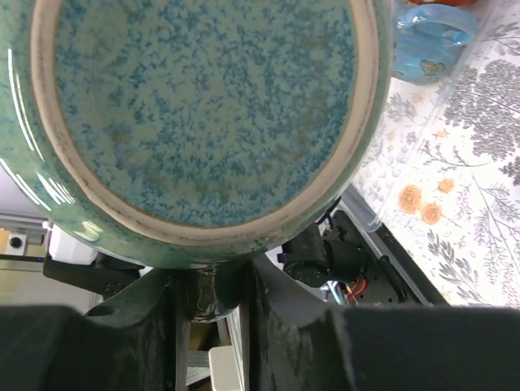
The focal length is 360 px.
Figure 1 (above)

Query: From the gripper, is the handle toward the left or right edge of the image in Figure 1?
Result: right
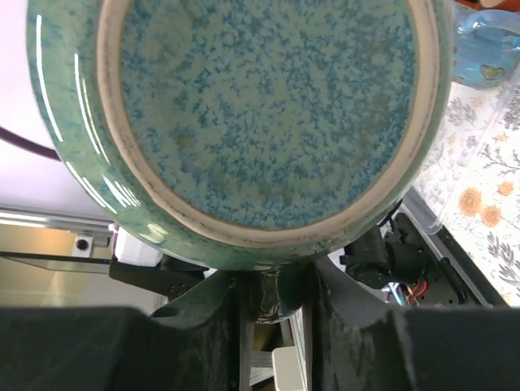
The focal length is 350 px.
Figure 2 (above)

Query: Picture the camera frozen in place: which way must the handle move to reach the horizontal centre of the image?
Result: left
